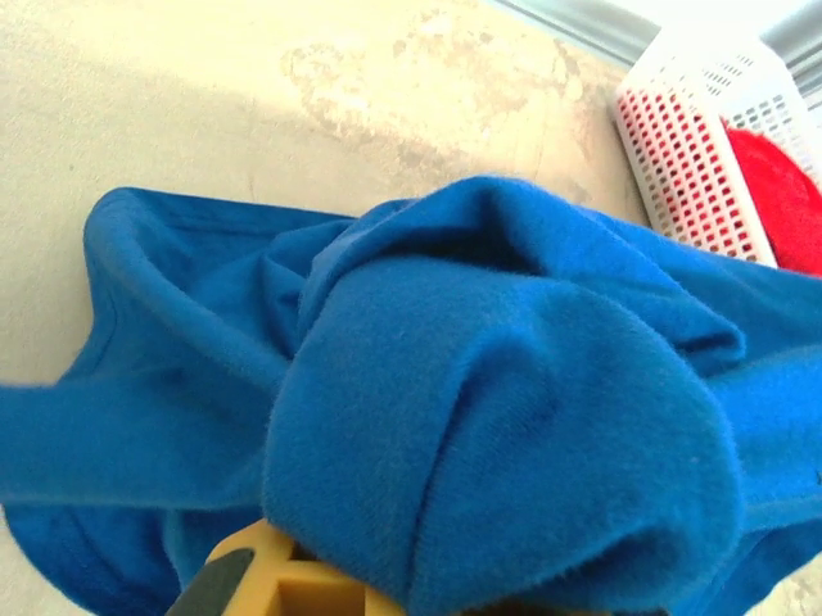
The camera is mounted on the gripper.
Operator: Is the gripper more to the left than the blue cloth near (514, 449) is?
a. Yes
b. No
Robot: a.
